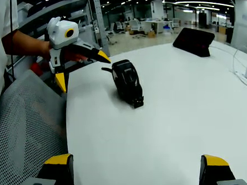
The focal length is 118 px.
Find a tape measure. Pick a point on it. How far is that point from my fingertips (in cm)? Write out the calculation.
Where the fingertips would meet: at (140, 151), depth: about 12.5 cm
Tape measure: at (129, 82), depth: about 24.3 cm
Ahead = object depth - fingertip depth = 24.3 - 12.5 = 11.8 cm
Right of the fingertips: about -2.0 cm
Down from the fingertips: about -9.4 cm
Straight-line distance = sqrt(ahead^2 + right^2 + down^2) = sqrt(11.8^2 + (-2.0)^2 + (-9.4)^2) = 15.2 cm
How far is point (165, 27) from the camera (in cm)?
431.3
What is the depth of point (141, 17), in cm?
491.2
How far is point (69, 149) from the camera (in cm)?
17.9
